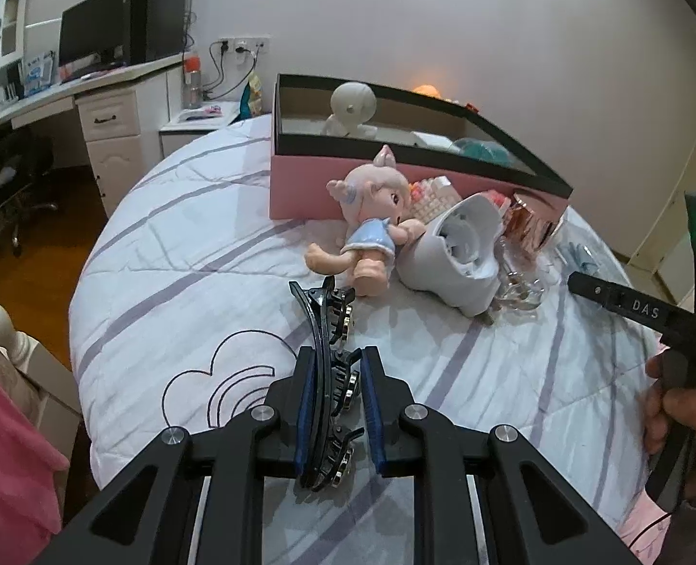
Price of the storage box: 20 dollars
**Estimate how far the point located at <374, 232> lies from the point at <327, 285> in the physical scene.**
around 3.4 cm

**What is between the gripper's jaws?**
A black hair clip

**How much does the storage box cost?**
The storage box costs 20 dollars.

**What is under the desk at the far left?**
A black office chair

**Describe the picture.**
A gripper is around a black hair clip on a white striped quilt, with a small doll, other trinkets and a pink and black box behind it, and a desk in the background.

